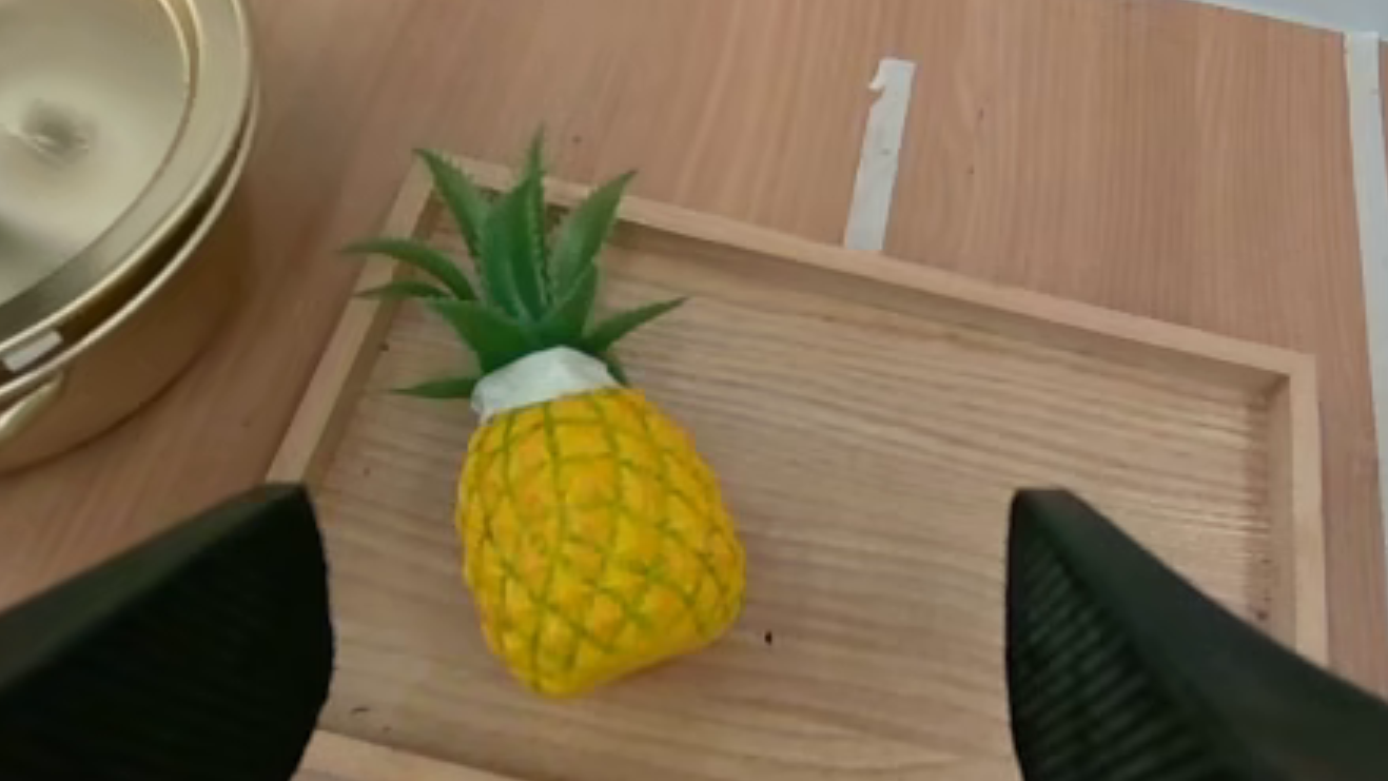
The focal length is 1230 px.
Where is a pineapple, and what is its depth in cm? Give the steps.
Position in the image: (602, 564)
Edge pixels: (492, 196), (647, 665)
Span in pixels = √((647 − 492)² + (665 − 196)²) = 494 px
True span ≈ 11.1 cm
Distance from the camera = focal length × true span ÷ span in pixels = 1230 × 11.1 ÷ 494 = 27.6 cm
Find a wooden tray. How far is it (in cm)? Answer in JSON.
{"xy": [871, 403], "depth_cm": 33.9}
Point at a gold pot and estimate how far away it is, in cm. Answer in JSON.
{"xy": [14, 260], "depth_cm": 26.8}
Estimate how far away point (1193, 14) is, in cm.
44.3
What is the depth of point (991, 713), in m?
0.298
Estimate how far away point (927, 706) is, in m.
0.298
